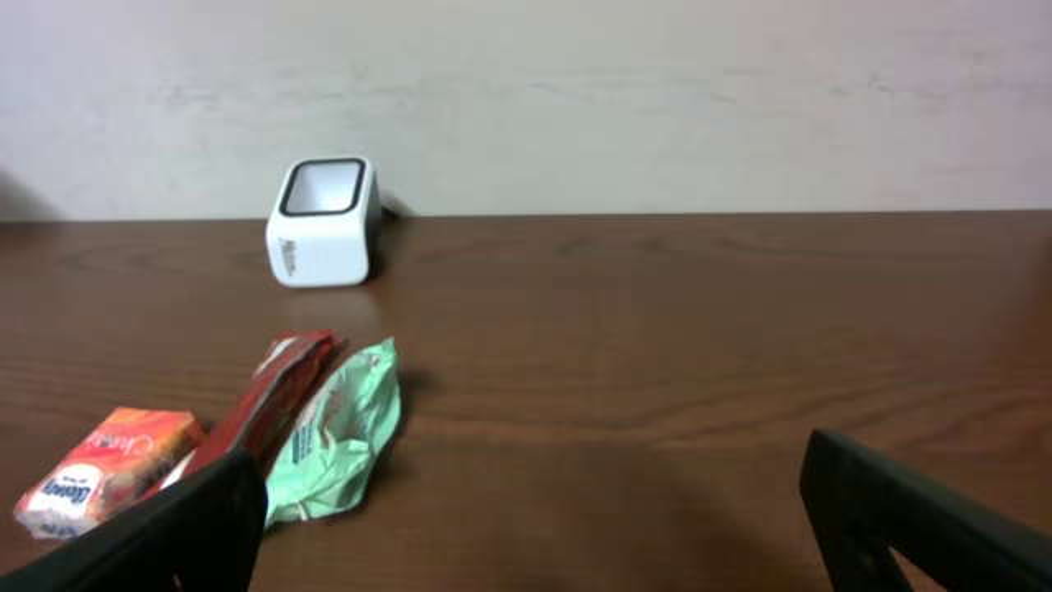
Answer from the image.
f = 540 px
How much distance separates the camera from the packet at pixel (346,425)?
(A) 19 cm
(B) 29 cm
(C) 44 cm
(B)

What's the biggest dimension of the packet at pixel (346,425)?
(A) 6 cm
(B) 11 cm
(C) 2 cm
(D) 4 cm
(B)

